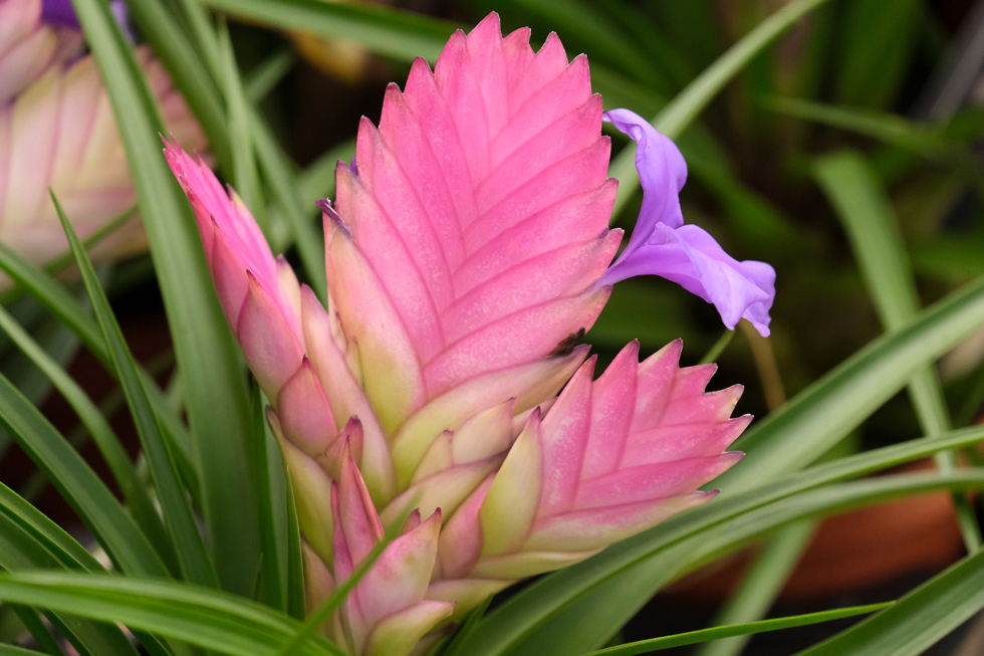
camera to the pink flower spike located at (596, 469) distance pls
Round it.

Roughly 22 centimeters.

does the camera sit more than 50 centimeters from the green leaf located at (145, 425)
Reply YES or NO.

NO.

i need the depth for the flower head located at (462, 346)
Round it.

Roughly 23 centimeters.

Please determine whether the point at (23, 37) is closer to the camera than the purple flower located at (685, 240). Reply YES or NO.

NO.

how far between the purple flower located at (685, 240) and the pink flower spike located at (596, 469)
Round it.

Roughly 5 centimeters.

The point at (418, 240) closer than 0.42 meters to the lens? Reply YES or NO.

YES.

